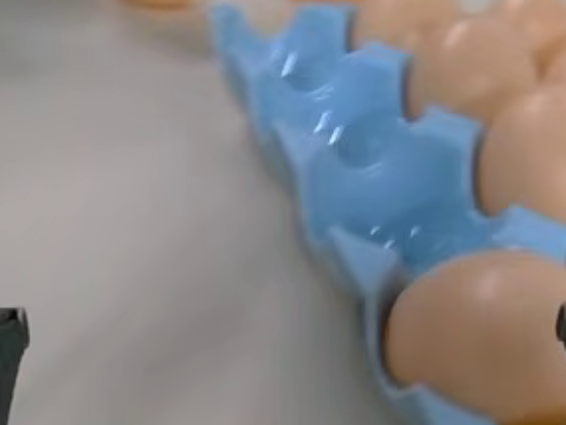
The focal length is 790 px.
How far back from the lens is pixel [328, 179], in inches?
Roughly 8.3 in.
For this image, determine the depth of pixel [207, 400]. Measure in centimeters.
Roughly 17.9 cm.
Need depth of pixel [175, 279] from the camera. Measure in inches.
Roughly 8.3 in.
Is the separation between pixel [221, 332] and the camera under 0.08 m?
No.
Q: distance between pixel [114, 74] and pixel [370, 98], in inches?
Roughly 3.9 in.
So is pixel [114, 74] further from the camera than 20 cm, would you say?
Yes.
